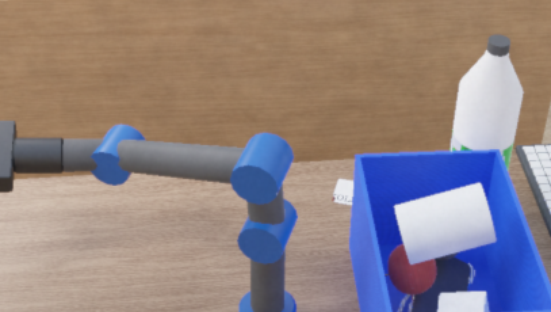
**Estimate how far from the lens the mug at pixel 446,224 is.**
1.21 meters

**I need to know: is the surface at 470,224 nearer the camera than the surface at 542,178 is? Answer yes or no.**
yes

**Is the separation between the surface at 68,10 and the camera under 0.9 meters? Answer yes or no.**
no

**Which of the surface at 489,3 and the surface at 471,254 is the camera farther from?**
the surface at 489,3

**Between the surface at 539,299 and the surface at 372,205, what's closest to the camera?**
the surface at 539,299

